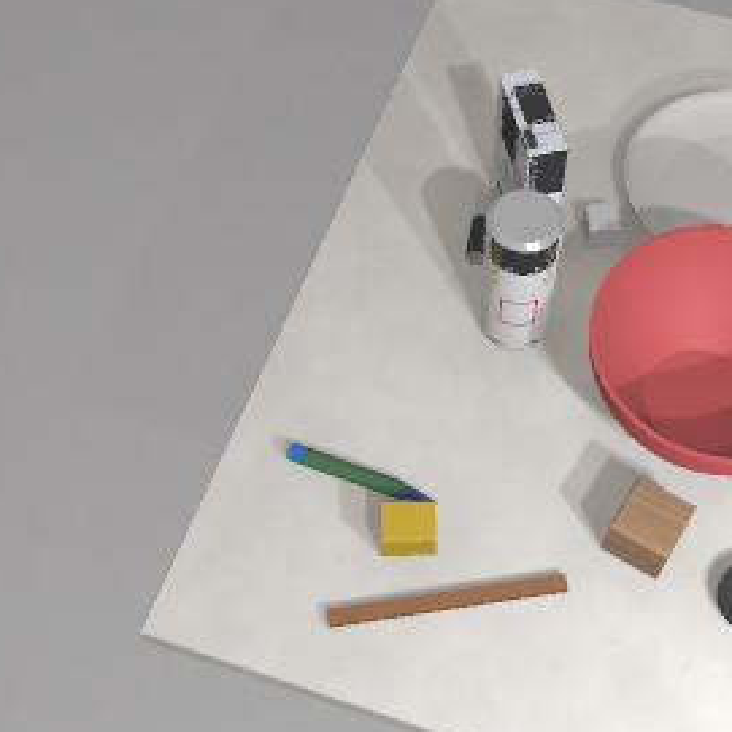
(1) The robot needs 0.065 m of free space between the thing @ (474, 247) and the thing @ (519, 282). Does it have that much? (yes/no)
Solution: no
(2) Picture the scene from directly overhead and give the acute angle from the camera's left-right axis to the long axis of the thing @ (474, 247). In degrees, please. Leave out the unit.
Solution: 79
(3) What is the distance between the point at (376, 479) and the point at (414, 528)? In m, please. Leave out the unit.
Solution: 0.056
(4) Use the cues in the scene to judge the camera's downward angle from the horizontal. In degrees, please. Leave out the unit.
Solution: 59
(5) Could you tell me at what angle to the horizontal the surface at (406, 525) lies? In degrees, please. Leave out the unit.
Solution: 2
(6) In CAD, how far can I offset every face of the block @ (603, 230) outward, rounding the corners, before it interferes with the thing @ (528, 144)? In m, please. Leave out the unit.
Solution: 0.025
